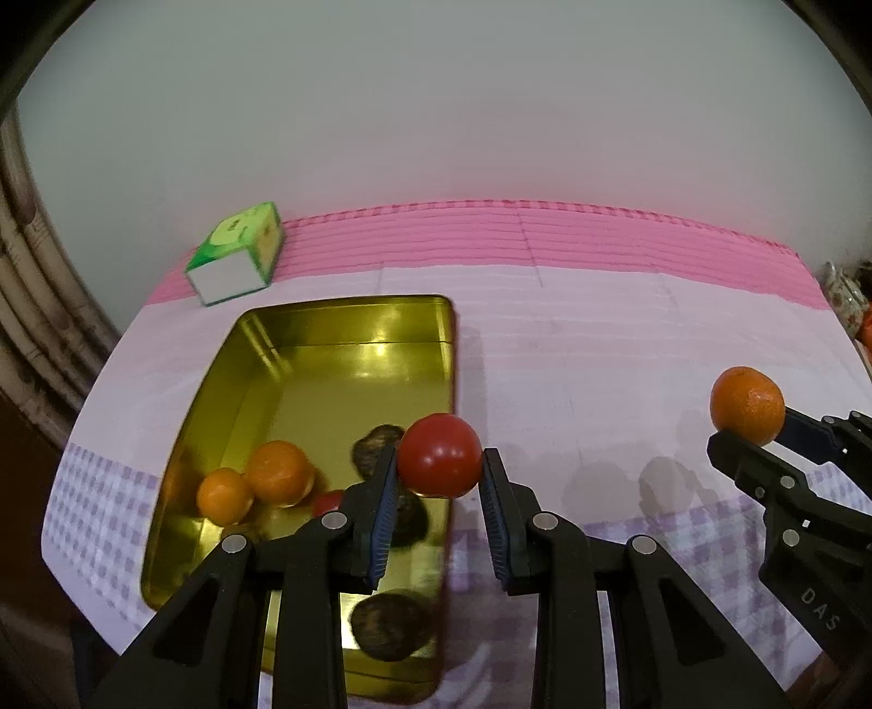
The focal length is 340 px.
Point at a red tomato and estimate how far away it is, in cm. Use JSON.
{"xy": [440, 449], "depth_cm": 10.3}
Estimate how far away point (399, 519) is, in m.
0.161
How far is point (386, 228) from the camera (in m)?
0.391
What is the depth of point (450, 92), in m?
0.304
